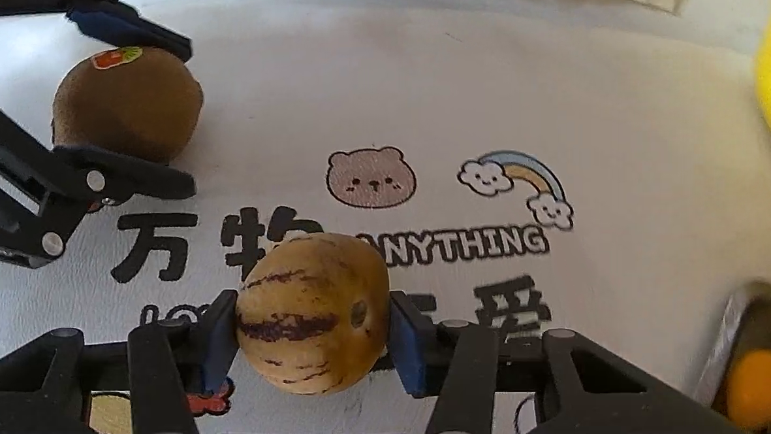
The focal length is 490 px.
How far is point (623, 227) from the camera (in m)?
0.20
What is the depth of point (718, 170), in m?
0.22
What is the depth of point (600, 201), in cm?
20.7
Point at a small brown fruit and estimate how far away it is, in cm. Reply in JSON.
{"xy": [313, 300], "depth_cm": 11.9}
